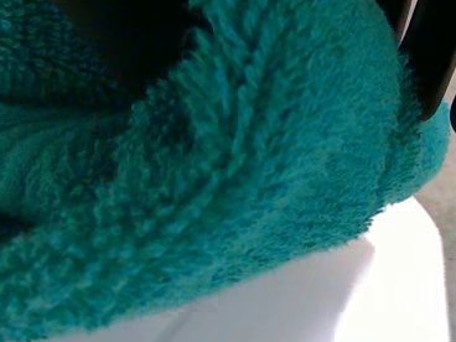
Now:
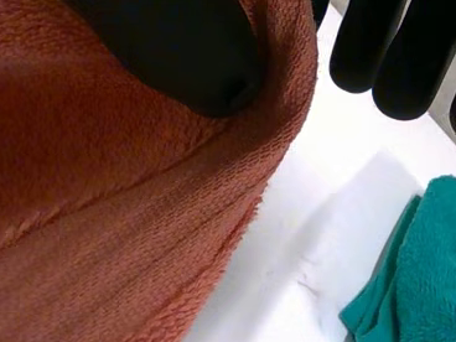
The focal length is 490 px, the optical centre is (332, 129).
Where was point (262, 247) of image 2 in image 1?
out of view
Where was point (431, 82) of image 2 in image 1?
on the gripper
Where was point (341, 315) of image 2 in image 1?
out of view
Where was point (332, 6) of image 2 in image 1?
out of view
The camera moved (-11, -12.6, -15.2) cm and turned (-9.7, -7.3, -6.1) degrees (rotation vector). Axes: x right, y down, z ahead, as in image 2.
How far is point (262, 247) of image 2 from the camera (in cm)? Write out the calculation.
In image 1: out of view, so can't triangulate
Depth by eye ≈ 26.9 cm
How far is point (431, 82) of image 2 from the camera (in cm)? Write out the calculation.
In image 1: it moves with the camera, so can't triangulate
Depth by eye ≈ 13.3 cm
